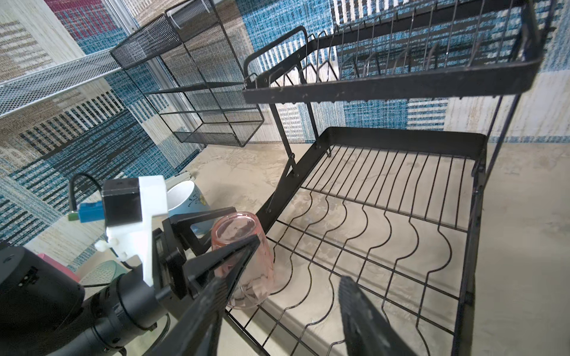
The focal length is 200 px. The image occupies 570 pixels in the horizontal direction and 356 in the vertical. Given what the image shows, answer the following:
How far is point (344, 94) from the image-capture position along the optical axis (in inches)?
7.61

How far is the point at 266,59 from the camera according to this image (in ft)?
1.759

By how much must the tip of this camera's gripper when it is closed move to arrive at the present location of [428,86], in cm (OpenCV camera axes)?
(10.6, -11.2, 5.0)

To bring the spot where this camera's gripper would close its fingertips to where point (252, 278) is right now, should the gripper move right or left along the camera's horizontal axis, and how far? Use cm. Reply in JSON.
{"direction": "left", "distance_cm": 3.8}

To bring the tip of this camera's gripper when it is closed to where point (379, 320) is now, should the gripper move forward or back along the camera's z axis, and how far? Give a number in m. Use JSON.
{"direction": "back", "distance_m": 0.028}

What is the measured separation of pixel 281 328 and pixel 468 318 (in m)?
0.213

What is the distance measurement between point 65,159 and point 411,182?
88.4 centimetres

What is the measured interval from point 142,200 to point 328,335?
0.263m

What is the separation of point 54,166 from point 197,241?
0.597 m

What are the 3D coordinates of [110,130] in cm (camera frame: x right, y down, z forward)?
(-55.4, -13.7, 64.8)

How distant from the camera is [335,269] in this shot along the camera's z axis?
1.021ft

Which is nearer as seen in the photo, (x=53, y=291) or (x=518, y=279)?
(x=53, y=291)

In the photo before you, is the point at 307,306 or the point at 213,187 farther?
the point at 213,187

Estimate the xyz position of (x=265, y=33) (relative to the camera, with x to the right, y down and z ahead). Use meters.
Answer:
(-0.039, -0.328, 0.491)

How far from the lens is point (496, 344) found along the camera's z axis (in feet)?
0.674

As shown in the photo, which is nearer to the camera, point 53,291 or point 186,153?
point 53,291

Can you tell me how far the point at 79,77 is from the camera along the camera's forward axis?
1.781ft

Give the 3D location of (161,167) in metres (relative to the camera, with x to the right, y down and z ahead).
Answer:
(-0.472, -0.034, 0.788)

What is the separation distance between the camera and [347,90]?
0.189m

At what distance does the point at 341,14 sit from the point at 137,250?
1.618ft

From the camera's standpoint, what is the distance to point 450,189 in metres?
0.339

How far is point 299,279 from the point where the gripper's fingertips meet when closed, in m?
0.250

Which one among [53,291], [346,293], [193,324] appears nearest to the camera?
[193,324]

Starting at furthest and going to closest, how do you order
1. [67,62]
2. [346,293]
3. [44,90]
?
[67,62] → [44,90] → [346,293]

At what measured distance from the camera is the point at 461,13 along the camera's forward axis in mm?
247

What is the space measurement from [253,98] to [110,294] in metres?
0.249

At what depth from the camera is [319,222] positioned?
38.2 centimetres
